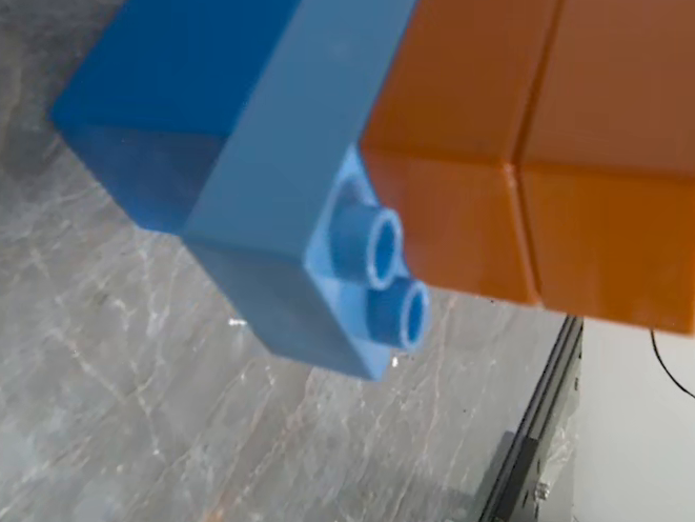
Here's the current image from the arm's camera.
[INFO] Distance (the dark blue square near (x=160, y=82), the spot at (x=509, y=128)): 5.6cm
[INFO] range to the dark blue square near (x=160, y=82): 10.8cm
[INFO] camera proximity the spot at (x=78, y=407) vs the spot at (x=238, y=38): the spot at (x=238, y=38)
[INFO] the spot at (x=509, y=128) distance from lens: 8.1cm
